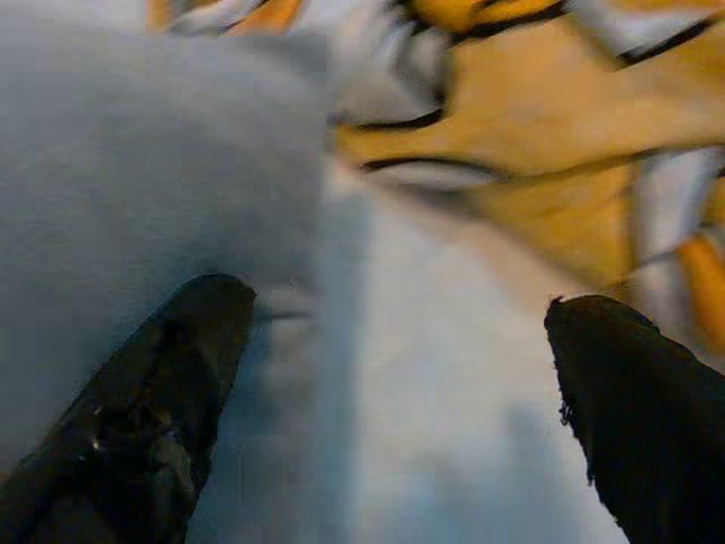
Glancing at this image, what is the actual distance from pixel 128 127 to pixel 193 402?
0.198ft

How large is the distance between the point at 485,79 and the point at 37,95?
151 mm

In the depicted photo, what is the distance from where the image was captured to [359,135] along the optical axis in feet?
0.739

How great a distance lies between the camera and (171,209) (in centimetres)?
10.4

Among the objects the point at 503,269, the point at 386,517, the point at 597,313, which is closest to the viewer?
the point at 597,313

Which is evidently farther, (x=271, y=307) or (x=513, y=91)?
(x=513, y=91)

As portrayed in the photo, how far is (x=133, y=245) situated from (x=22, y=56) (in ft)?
0.142

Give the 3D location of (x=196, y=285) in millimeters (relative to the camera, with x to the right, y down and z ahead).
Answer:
(-34, 3, 95)

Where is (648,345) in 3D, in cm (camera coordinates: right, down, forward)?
(4.7, 1.2, 7.5)

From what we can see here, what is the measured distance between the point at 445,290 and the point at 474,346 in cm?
2.8

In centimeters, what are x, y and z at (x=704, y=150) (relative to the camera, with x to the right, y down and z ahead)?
(13.2, -4.6, 17.6)

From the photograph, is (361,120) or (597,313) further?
(361,120)

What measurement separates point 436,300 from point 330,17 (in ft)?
0.459

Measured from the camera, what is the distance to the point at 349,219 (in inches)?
9.01

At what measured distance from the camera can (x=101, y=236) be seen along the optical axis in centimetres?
9.4

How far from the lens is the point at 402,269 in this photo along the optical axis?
21.6 centimetres

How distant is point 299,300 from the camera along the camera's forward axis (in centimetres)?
13.5

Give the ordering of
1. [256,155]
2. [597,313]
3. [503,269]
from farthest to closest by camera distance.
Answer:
1. [503,269]
2. [256,155]
3. [597,313]

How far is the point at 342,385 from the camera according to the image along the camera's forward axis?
188 millimetres

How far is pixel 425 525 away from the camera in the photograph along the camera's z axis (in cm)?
16.5

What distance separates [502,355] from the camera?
0.196 m

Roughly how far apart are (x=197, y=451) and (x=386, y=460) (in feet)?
0.387

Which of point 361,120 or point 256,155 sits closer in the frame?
point 256,155
